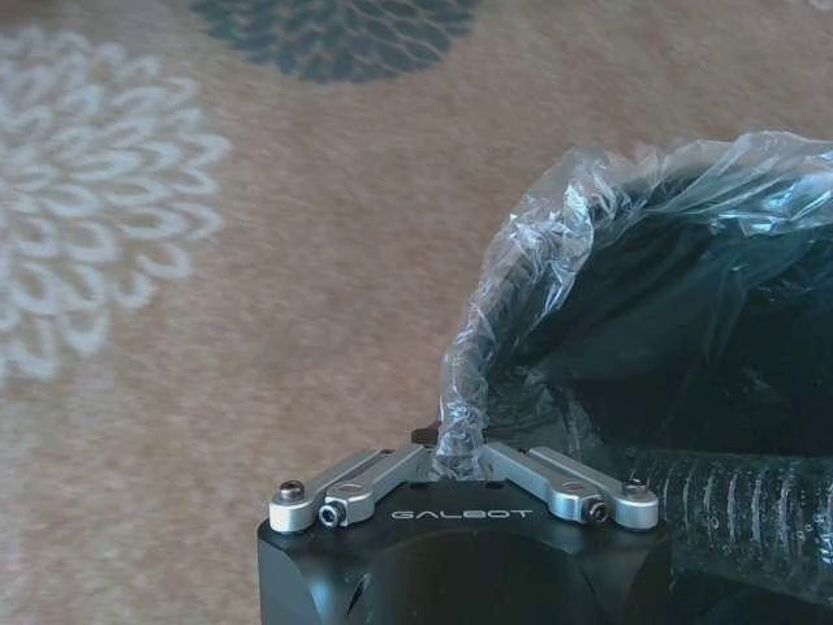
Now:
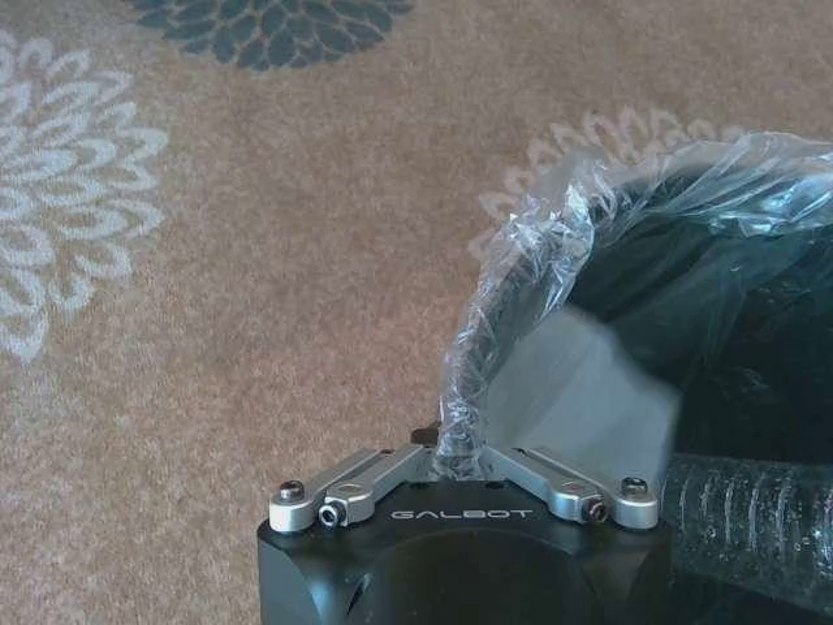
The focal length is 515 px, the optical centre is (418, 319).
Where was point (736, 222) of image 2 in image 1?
moved
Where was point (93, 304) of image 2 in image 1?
[152, 303]
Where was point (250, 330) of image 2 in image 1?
[304, 338]
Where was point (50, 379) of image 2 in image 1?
[108, 375]
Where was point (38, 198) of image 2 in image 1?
[104, 197]
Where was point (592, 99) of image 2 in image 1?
[645, 129]
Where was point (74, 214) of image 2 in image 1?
[138, 214]
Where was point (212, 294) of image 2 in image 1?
[268, 301]
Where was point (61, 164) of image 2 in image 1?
[127, 165]
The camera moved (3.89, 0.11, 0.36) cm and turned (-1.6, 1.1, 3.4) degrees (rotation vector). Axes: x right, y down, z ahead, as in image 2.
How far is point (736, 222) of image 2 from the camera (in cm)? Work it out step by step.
In image 1: it moved, so can't triangulate
Depth ≈ 19.2 cm
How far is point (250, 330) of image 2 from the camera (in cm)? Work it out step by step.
In image 1: (304, 338)
Lens distortion: small
With the camera's turn undone = (304, 338) rotated by (1.6, -1.1, -3.4) degrees = (295, 331)
Shift in x = 295 - 250 = 45 px
Pixels from centre = 295 - 418 = -123 px
Depth = (focal length × move right - pixels from centre × move ahead) / shift = (515 × 3.89 - (-123) × 0.36) / 45 = (2003.35 - (-44.28)) / 45 = 2047.63 / 45 = 45.5 cm
